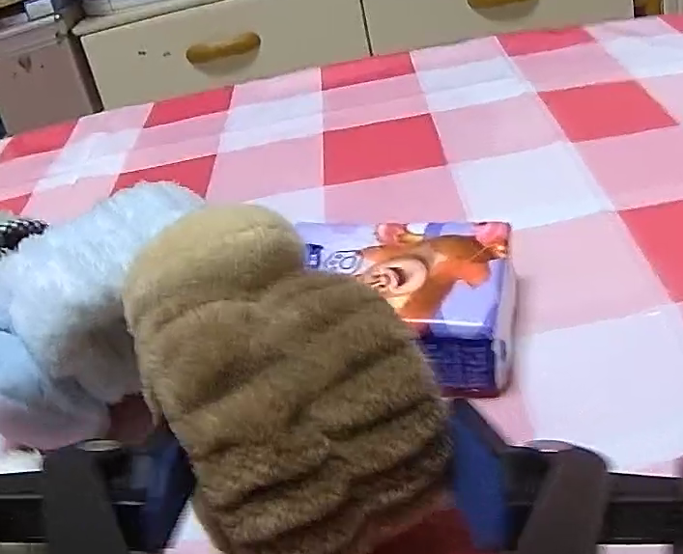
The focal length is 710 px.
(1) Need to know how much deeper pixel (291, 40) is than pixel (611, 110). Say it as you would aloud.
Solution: Ninety-three centimetres
